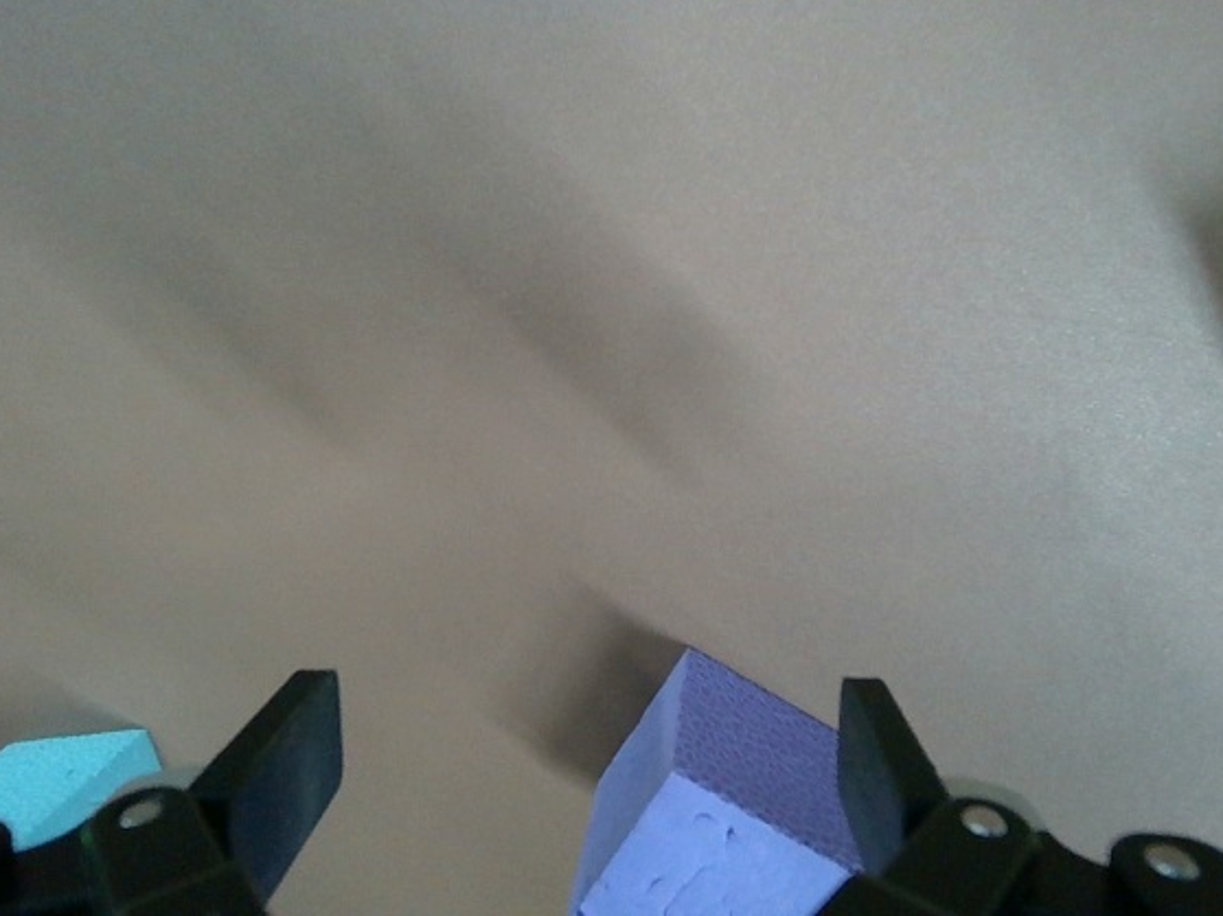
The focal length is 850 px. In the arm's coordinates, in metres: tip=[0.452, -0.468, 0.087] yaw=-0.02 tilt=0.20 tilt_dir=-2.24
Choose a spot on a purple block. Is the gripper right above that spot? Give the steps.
Purple block: pixel (724, 794)
Where the gripper would land: (649, 527)
Error right in the image ≈ 0.024 m
Error up in the image ≈ -0.050 m
Image right, in the arm's axes = (cos(yaw), sin(yaw)) = (cos(-0.02), sin(-0.02)) = (1.000, -0.020)
Image up, in the arm's axes = (-sin(yaw), cos(yaw)) = (0.020, 1.000)
Move = error right · image right + error up · image up = 0.024 · (1.000, -0.020) + (-0.050) · (0.020, 1.000) = (0.023, -0.050) m
New position = tip + move = (0.452, -0.468) + (0.023, -0.050) = (0.475, -0.518) m
Length of the move = √(0.023² + (-0.050)²) = 0.055 m
Lined up (within 0.02 m)? 0.055 ≥ 0.02, so no
